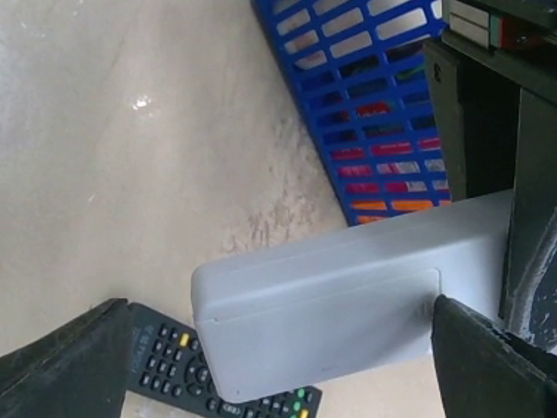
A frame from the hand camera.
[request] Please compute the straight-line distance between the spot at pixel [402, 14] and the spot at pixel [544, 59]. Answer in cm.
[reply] 24.8
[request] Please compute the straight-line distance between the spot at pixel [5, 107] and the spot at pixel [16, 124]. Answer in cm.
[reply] 1.1
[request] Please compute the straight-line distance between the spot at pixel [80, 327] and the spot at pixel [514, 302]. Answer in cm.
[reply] 10.2
